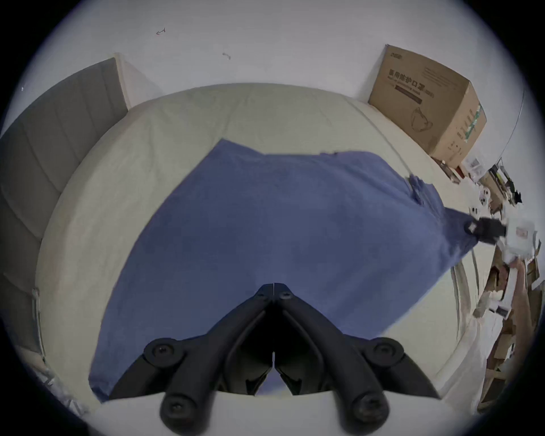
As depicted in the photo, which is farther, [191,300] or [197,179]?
[197,179]

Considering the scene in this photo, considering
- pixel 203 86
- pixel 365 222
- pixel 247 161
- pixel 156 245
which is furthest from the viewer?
pixel 203 86

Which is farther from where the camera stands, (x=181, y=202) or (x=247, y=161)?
(x=247, y=161)

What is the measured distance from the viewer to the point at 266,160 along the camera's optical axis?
0.886ft

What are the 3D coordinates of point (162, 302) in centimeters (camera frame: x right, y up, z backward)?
(-12.2, -9.3, -13.5)

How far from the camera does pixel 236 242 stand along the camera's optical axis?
0.608ft

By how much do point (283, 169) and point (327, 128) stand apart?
0.24 m

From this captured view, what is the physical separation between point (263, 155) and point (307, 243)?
0.18 m

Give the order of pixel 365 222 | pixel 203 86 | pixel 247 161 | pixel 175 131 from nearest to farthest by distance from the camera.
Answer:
pixel 365 222, pixel 247 161, pixel 175 131, pixel 203 86

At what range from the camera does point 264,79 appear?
650mm

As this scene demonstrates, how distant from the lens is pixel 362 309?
0.503 ft

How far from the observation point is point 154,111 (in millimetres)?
416

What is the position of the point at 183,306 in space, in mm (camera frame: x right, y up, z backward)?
(-95, -94, -138)

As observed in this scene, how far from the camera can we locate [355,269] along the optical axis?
0.590 ft

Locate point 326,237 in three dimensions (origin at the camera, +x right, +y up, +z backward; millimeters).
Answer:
(69, -24, -200)

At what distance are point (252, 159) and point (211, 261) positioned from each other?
185 millimetres

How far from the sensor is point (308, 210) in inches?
8.65

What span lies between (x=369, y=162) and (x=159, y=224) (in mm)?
412

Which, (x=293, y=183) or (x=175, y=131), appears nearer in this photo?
(x=293, y=183)

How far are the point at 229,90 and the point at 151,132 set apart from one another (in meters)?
0.41

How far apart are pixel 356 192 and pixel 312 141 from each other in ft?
0.51

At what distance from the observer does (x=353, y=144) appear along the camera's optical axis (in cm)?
35.0

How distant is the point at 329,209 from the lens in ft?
0.73
